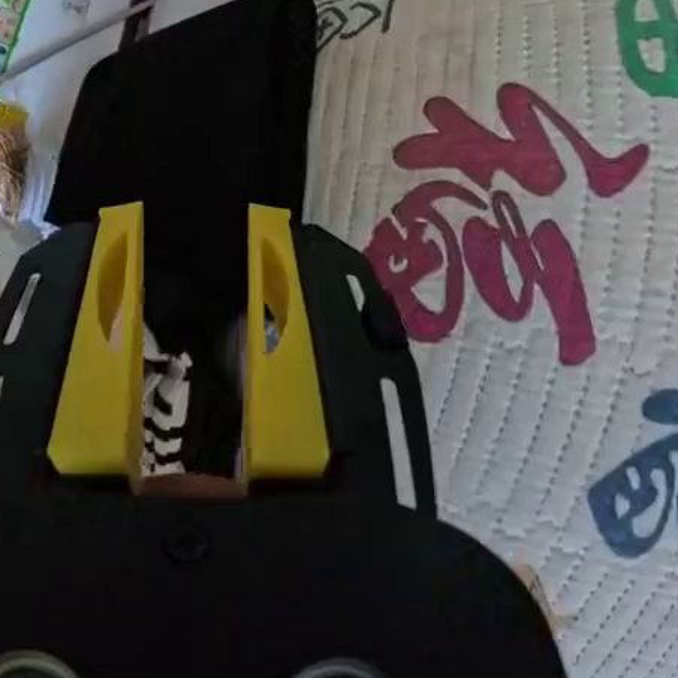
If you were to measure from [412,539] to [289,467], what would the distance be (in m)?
0.022

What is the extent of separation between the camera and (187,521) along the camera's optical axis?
0.170 feet

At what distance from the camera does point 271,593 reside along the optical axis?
50 mm

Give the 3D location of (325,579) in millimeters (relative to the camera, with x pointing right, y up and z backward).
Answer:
(0, -31, -52)

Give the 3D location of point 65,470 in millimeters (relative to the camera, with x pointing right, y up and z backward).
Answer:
(-41, -23, -56)

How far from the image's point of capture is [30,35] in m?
0.772

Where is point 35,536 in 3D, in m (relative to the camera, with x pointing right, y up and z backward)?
(-0.036, -0.029, -0.043)

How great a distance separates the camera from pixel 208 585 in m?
0.048

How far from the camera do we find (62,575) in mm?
42

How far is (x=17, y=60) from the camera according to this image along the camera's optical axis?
78.3 cm

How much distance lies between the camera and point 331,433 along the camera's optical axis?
0.073m

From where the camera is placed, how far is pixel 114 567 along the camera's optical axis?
4.5cm

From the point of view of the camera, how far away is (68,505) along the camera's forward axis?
48mm
